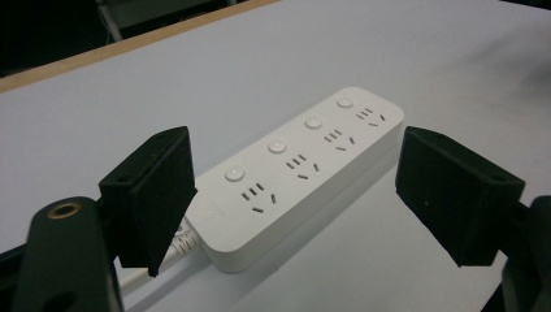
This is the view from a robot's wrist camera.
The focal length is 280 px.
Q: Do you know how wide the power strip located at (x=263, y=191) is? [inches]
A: 2.9 inches wide.
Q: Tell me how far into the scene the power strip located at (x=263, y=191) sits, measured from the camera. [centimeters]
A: 20.1 centimeters from the camera.
